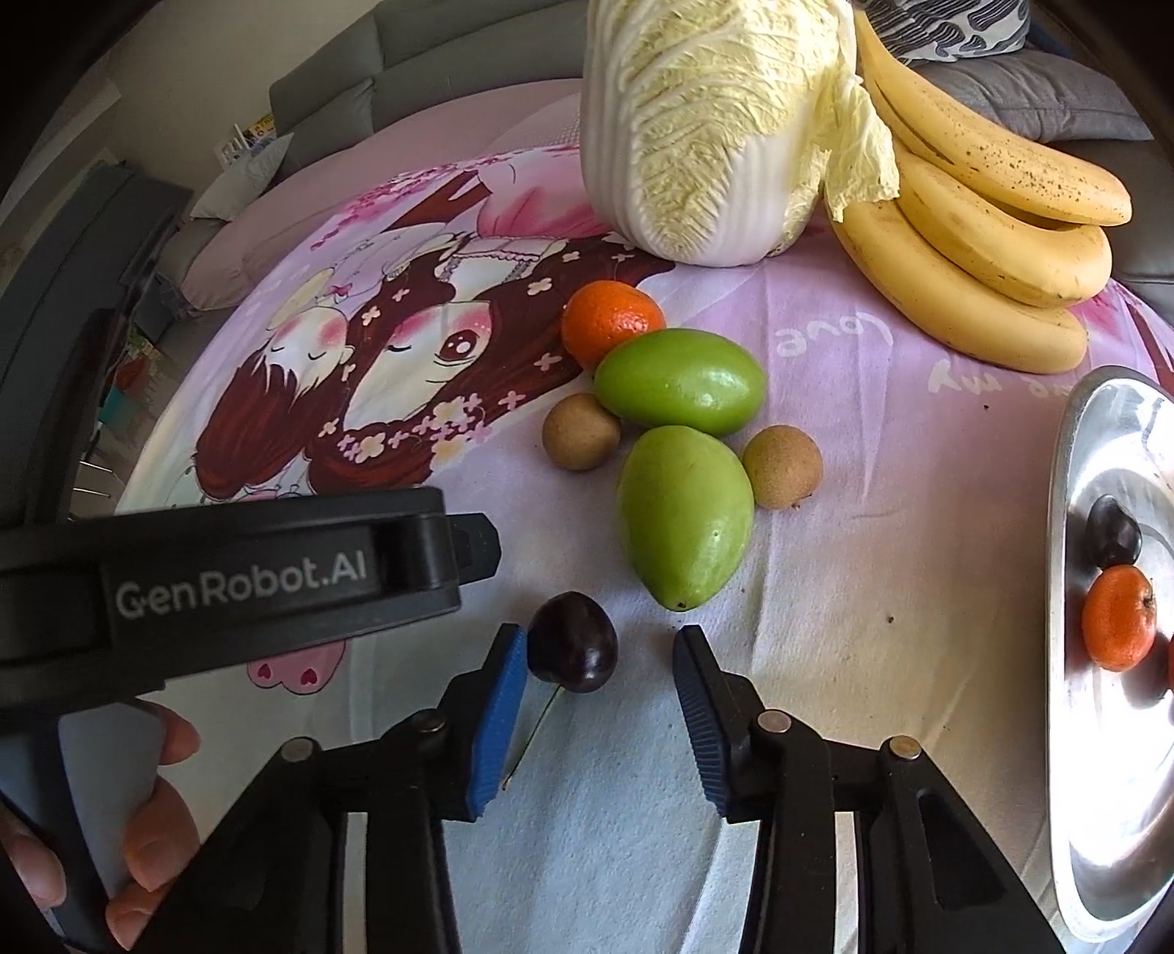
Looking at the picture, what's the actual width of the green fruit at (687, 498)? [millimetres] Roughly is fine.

35 millimetres

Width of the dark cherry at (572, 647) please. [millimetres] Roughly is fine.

25 millimetres

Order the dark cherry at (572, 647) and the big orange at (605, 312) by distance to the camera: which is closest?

the dark cherry

